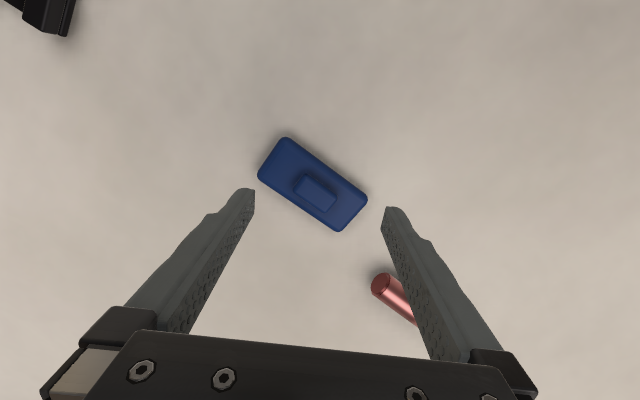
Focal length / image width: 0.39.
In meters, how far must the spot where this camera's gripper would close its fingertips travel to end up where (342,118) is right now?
0.083

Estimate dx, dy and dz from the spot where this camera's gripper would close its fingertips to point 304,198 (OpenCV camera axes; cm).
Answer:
(-1.2, -0.7, 4.4)

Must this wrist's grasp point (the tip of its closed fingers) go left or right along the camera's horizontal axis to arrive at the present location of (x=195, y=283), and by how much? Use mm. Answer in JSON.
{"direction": "left", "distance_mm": 41}

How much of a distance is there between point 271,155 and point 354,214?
0.084 metres

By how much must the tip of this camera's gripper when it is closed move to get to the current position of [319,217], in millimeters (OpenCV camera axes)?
(0, 9, 61)

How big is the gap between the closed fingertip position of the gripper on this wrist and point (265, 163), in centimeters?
7.1

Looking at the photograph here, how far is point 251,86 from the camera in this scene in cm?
20.1

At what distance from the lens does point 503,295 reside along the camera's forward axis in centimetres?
27.5

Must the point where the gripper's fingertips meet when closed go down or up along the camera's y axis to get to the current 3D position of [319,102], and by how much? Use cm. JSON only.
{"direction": "up", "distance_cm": 8.1}

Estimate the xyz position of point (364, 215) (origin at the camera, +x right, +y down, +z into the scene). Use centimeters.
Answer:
(4.0, 1.4, 24.2)

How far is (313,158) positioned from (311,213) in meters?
0.047

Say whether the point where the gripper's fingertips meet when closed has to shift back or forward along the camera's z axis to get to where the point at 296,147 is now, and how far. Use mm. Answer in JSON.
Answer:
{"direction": "forward", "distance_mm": 39}

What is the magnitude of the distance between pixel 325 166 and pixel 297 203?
39 mm

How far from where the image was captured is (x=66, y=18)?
0.182m

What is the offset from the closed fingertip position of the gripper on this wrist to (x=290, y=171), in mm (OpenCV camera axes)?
(-23, -29, 45)

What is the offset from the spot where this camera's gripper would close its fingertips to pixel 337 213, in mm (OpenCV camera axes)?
(15, 5, 59)

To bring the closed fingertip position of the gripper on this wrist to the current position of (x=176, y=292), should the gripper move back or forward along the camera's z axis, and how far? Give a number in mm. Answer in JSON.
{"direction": "back", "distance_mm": 87}

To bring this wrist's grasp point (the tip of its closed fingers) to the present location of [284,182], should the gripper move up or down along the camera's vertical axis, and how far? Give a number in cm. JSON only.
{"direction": "up", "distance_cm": 2.0}

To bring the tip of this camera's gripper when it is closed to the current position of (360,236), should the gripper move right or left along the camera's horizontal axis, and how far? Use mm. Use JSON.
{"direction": "right", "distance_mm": 38}

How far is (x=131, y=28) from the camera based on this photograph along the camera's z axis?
7.38 inches
